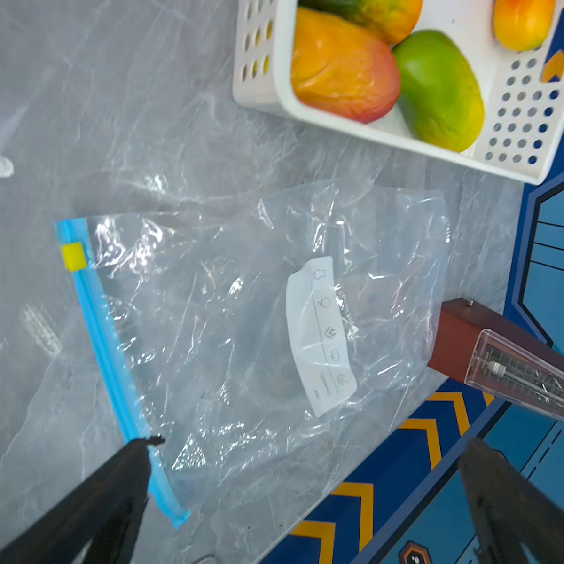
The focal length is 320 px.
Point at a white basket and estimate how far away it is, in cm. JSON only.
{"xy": [520, 106], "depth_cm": 34.4}
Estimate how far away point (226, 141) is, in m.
0.219
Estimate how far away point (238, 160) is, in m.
0.227
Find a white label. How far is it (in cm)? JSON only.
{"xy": [313, 312], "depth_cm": 29.9}
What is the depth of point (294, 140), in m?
0.248
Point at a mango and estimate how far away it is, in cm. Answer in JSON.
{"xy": [442, 104], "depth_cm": 26.0}
